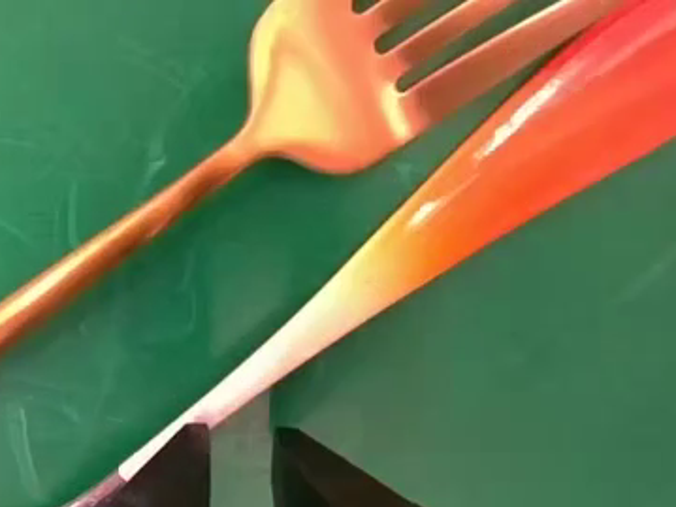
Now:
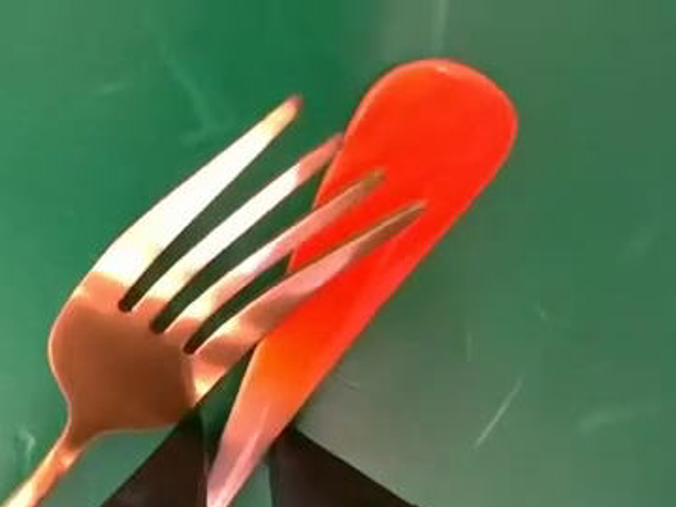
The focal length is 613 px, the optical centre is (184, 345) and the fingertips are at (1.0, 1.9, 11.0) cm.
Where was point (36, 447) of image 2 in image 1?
[166, 168]
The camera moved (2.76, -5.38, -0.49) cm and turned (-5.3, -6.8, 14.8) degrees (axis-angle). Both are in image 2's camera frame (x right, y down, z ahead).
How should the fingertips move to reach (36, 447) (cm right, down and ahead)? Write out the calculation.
Same point in image 1: (166, 168)
Lens distortion: small
Without the rotation = (166, 168) rotated by (5.3, 6.8, -14.8) degrees = (185, 107)
Disparity in y = 107 − 447 = -340 px
Pixels from centre = 107 − 345 = -238 px
Depth = (focal length × move down − pixels from centre × move ahead) ÷ disparity = (613 × (-5.38) − (-238) × (-0.49)) ÷ (-340) = (-3297.94 − 116.62) ÷ (-340) = -3414.56 ÷ (-340) = 10.0 cm
Right of the camera = (x − centre x) × depth ÷ focal length = (36 − 184) × 10.0 ÷ 613 = -2.4 cm
Down from the camera = (y − centre y) × depth ÷ focal length = (447 − 345) × 10.0 ÷ 613 = 1.7 cm
From the fingertips = (right, down, depth) − fingertips = (-2.4, 1.7, 10.0) − (1.0, 1.9, 11.0) = (-3.4, -0.2, -1.0) cm
Would the fingertips close on that exact spot? maybe
